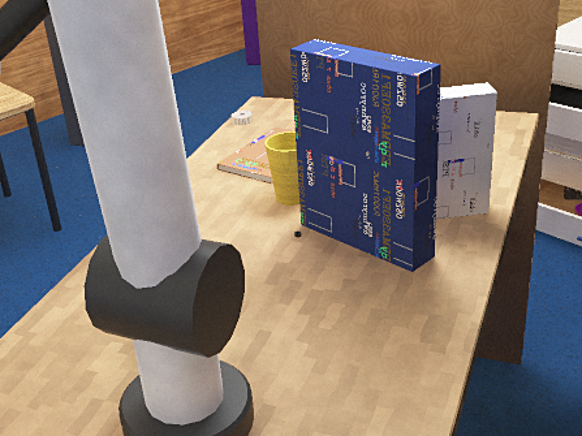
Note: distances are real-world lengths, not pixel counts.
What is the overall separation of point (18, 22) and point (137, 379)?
1.506 ft

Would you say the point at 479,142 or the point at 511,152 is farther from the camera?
the point at 511,152

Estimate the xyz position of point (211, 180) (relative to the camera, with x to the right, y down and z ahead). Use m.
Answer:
(-0.136, -0.065, 1.352)

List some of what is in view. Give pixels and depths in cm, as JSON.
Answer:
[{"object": "box", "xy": [465, 150], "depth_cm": 114.1}, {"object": "cup", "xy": [284, 167], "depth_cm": 121.5}]

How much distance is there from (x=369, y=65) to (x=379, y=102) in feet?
0.152

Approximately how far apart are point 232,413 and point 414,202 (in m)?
0.375

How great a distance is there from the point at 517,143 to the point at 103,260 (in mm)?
882

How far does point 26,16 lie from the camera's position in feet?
3.125

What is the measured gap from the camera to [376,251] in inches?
43.52

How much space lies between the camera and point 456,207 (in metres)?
1.184

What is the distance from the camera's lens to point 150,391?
786 mm

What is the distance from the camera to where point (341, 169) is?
108.9 cm

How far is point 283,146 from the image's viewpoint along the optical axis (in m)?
1.266

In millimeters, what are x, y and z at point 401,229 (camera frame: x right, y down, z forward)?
(143, 15, 1055)

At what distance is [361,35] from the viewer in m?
1.634

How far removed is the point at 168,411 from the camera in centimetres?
78.8

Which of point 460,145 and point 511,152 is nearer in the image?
point 460,145
